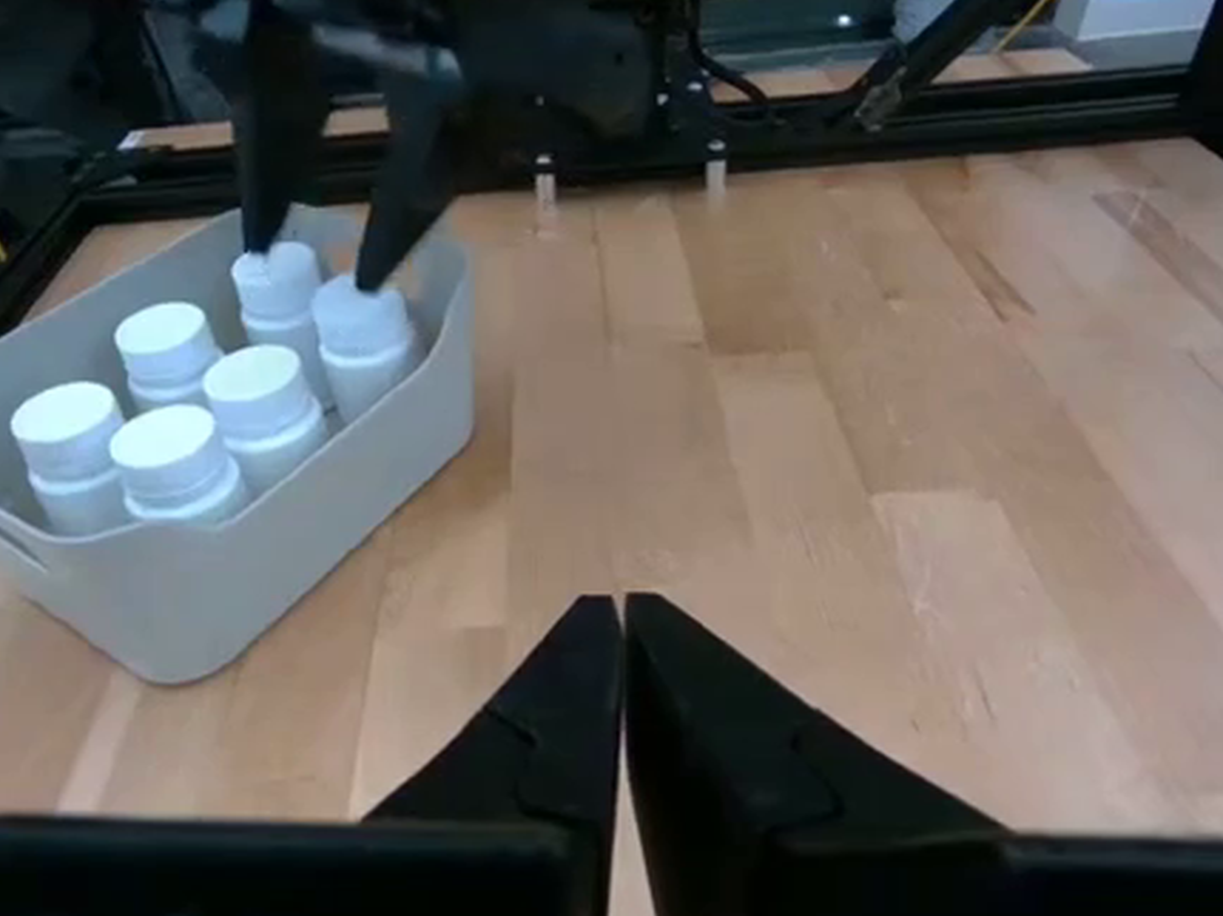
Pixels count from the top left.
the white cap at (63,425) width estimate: 3.5 centimeters
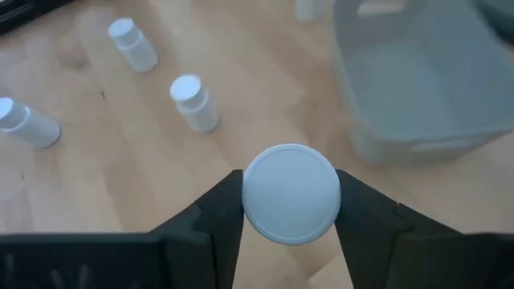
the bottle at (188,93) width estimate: 3.6 centimeters
